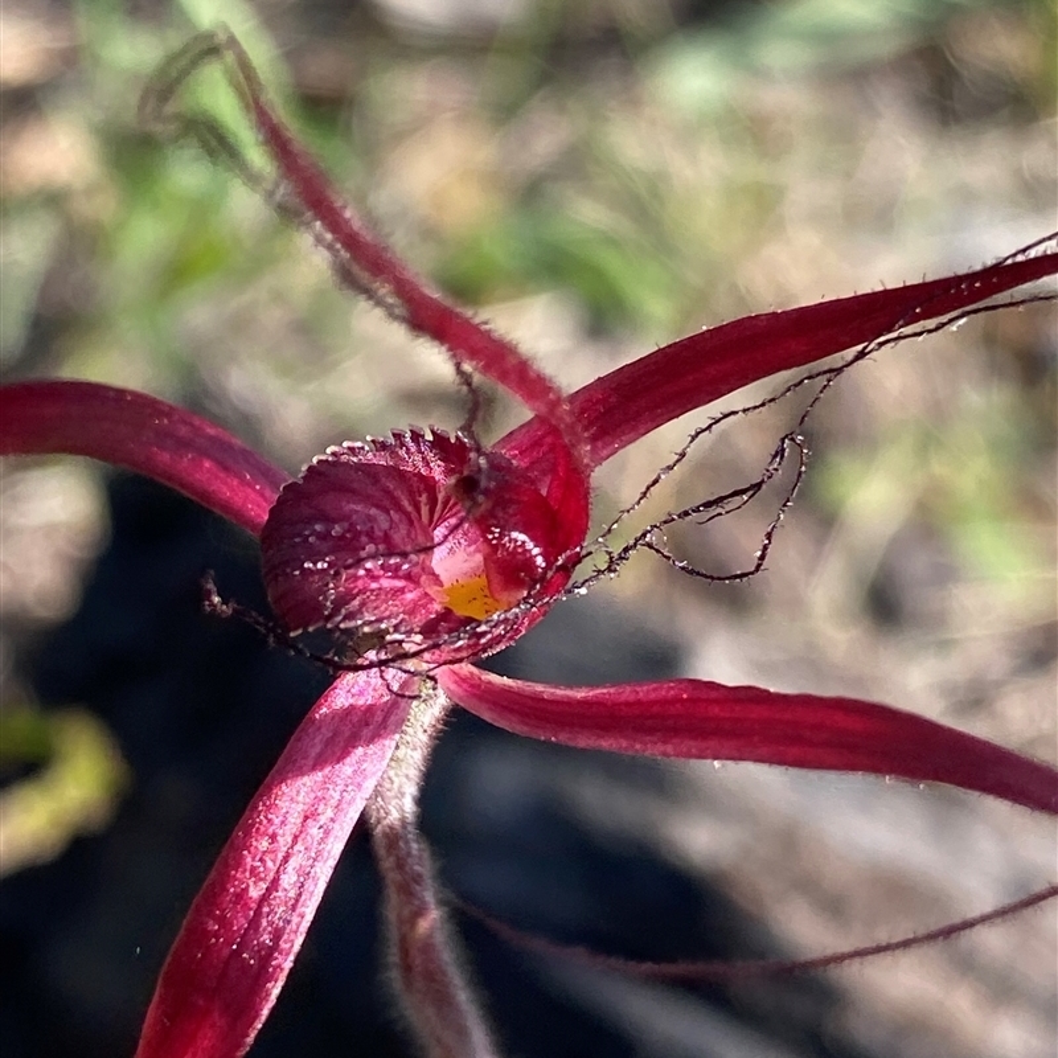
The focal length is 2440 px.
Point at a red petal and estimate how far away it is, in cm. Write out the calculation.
Pixel: (394, 273)
Edge pixels: (220, 39), (577, 459)
Size in pixels = sqrt((577 - 220)**2 + (459 - 39)**2) = 551 px
Real size ~ 2.6 cm
Distance from the camera = focal length * real size / size in pixels = 2440 * 2.6 / 551 = 11.5 cm
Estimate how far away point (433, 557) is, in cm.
12.6
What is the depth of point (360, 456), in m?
0.125
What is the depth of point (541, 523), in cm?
12.3
